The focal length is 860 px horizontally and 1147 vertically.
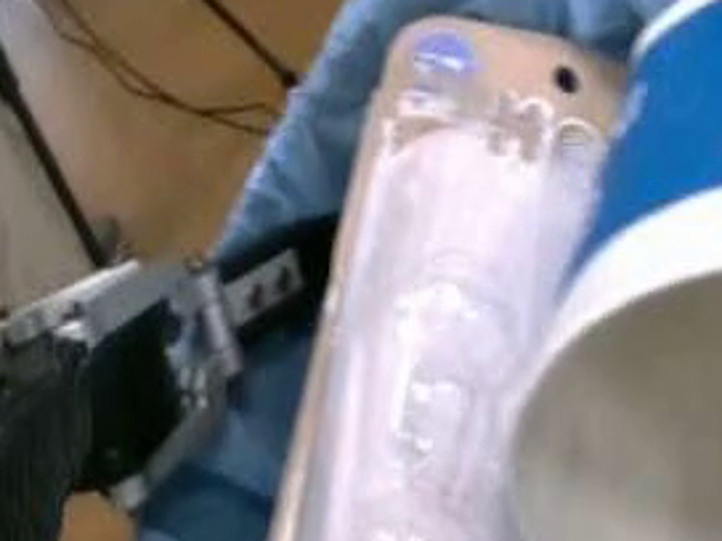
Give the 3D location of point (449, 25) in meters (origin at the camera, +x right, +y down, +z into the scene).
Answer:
(0.026, -0.053, 0.254)

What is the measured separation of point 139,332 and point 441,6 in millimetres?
119

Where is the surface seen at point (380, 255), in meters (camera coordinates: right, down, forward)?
(0.005, -0.003, 0.222)

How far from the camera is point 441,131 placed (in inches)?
9.36

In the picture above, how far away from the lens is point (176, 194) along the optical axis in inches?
65.76

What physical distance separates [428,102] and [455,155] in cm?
1.6

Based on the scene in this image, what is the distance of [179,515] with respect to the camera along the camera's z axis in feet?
0.76

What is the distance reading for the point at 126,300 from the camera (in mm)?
228

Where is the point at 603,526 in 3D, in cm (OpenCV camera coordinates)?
(4.8, 3.8, 16.5)

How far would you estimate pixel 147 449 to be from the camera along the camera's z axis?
0.729 ft

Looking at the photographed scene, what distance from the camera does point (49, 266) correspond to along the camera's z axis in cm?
125.3

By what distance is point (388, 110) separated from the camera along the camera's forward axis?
0.24m

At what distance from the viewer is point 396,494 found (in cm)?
19.9

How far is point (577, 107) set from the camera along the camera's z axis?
24.1cm
